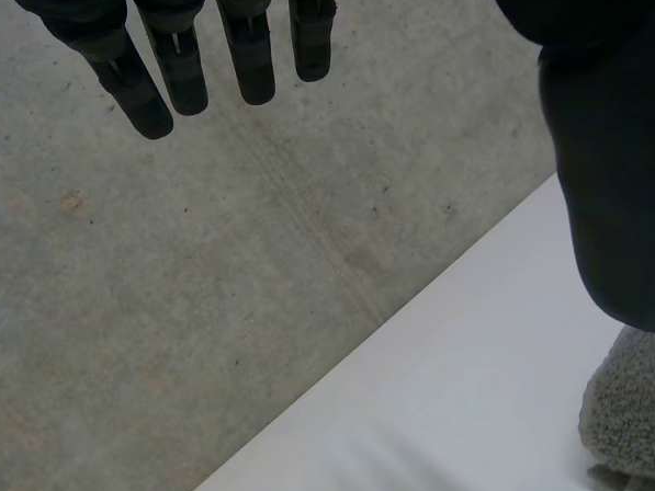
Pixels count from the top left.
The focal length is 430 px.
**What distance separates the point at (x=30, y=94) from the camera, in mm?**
557mm

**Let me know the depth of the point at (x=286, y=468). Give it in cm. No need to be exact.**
48cm

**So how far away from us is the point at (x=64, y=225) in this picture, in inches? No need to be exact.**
22in

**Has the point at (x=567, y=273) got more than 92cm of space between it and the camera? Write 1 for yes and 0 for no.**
0

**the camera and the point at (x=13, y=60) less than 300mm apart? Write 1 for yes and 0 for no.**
0

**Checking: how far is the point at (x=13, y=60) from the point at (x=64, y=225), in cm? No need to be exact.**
22cm

